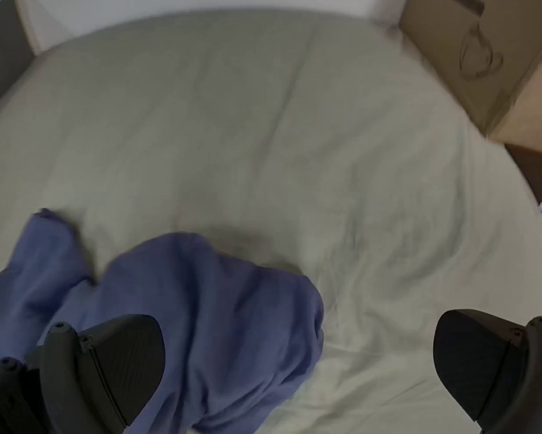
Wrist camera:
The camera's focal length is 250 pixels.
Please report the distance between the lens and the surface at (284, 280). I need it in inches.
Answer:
8.2
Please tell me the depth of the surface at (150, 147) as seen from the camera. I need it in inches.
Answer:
11.9
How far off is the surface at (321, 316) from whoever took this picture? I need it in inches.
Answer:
8.0
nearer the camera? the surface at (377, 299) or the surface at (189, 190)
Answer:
surface at (377, 299)
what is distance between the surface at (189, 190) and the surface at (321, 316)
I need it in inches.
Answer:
7.4
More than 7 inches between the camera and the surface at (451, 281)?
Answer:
Yep.
